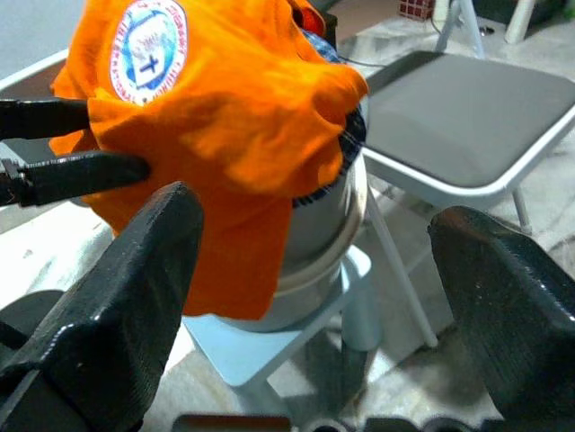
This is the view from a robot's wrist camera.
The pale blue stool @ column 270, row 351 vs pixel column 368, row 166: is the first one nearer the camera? yes
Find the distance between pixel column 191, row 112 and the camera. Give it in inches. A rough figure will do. 9in
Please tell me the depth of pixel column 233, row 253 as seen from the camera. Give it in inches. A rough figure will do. 12in
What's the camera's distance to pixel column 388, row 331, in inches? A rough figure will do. 33in
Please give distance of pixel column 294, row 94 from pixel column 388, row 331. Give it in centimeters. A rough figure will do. 73cm
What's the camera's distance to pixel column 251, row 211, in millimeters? 281mm
